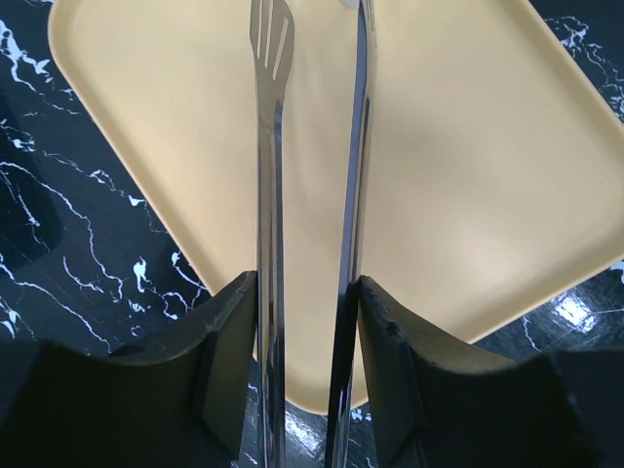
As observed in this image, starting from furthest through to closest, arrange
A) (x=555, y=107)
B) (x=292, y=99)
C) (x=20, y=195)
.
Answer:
(x=20, y=195) > (x=292, y=99) > (x=555, y=107)

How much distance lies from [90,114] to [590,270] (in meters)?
0.309

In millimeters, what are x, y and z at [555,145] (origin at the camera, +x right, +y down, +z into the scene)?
(119, -45, 185)

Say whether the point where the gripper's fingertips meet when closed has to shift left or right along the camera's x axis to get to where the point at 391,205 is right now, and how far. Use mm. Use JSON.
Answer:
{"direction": "right", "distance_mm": 44}

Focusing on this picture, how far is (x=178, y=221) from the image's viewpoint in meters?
0.237

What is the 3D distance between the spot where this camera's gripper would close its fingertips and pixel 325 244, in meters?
0.072

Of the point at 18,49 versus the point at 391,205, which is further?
the point at 18,49

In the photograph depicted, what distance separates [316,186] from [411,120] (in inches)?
2.45

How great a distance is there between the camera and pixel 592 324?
19.3 centimetres

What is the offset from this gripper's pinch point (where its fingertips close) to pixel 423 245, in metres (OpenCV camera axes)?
(0.061, -0.015, 0.056)

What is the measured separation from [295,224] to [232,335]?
4.96 inches

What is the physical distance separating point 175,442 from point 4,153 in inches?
12.06

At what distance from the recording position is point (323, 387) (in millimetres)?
228

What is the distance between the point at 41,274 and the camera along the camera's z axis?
27.9 cm

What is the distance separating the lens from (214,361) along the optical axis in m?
0.083

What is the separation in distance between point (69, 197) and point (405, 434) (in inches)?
10.87

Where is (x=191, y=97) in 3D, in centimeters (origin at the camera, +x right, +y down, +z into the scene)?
(-7.4, -8.4, 22.9)

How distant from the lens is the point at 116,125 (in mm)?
241

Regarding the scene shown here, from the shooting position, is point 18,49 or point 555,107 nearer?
point 555,107

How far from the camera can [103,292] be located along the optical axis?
26.7 centimetres

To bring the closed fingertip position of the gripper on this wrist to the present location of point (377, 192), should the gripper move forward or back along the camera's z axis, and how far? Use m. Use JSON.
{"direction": "forward", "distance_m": 0.059}

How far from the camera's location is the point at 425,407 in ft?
0.210

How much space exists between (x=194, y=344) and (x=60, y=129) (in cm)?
25.6

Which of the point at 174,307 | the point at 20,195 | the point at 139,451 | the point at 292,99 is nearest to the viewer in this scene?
the point at 139,451

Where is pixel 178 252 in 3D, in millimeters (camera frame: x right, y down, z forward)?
(-88, 9, 248)

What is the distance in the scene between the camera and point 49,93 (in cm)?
25.9

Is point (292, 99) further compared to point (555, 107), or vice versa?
point (292, 99)
